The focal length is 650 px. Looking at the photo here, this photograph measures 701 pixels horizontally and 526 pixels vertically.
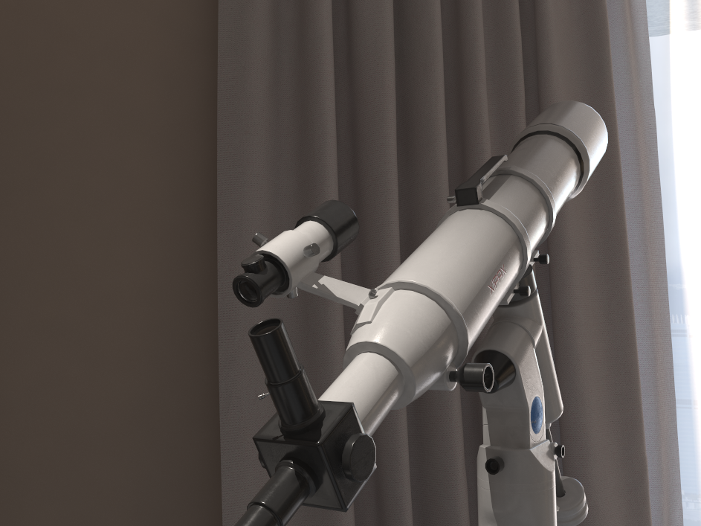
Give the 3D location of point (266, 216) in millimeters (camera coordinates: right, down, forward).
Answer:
(-162, -92, 1309)

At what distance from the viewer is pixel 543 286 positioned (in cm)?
148

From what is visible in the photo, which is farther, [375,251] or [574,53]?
[574,53]

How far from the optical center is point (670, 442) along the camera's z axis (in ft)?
4.78

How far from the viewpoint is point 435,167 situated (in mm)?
1328

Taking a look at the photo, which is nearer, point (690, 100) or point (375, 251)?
point (375, 251)

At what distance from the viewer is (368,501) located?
1.32m

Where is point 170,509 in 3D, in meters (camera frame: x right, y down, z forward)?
(-0.34, 0.48, 1.32)

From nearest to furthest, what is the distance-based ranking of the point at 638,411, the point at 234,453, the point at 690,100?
the point at 234,453 < the point at 638,411 < the point at 690,100

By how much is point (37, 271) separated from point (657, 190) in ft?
4.49

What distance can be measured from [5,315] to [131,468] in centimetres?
36

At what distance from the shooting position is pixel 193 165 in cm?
138

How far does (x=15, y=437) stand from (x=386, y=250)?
75 cm

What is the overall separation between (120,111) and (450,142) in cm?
68

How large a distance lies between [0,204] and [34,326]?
235 mm

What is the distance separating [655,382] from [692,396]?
9.0 inches

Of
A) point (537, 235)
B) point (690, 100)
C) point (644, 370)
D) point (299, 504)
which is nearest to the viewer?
point (299, 504)

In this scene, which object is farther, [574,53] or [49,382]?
[574,53]

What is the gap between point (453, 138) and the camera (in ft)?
4.74

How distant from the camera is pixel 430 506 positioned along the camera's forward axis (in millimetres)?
1285

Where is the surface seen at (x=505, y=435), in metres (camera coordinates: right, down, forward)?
(0.17, 0.19, 0.72)

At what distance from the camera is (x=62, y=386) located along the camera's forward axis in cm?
129

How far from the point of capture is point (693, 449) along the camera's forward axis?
5.13 ft
